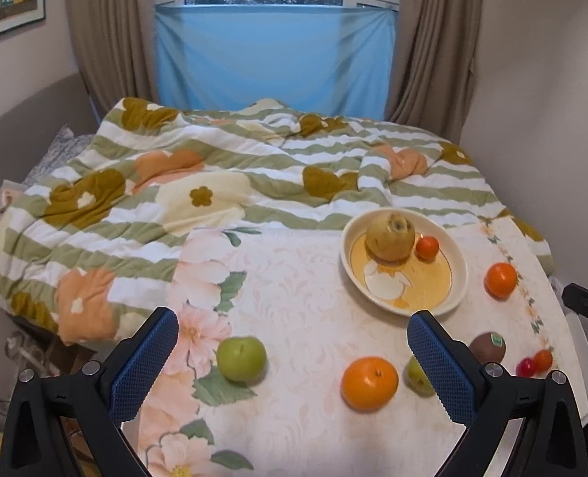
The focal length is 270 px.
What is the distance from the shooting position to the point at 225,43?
1.15 meters

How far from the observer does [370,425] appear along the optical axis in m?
0.23

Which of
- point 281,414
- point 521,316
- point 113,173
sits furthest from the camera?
point 113,173

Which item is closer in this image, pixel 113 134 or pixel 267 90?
pixel 113 134

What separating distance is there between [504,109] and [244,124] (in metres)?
1.17

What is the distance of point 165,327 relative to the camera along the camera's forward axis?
9.6 centimetres

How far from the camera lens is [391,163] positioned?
882mm

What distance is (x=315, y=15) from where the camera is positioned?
1063mm

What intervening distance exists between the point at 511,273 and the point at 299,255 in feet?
1.11

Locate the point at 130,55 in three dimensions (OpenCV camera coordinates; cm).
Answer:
(-83.3, -92.3, 96.5)

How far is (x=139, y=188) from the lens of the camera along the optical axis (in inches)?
30.94

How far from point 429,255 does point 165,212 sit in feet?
2.15

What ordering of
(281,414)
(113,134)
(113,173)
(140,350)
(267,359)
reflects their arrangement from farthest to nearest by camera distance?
1. (113,134)
2. (113,173)
3. (267,359)
4. (281,414)
5. (140,350)

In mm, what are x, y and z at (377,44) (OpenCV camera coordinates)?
(458, -1062, 1170)

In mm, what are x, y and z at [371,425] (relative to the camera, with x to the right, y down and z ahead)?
(82, 200, 232)

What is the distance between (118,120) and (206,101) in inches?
25.40

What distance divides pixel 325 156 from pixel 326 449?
0.92 metres

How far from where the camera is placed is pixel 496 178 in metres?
1.00

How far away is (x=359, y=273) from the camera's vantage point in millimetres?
369

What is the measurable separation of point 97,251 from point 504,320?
923 mm

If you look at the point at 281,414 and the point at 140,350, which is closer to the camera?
the point at 140,350

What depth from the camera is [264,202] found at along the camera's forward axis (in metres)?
0.77

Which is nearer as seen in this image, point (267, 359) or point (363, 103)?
point (267, 359)
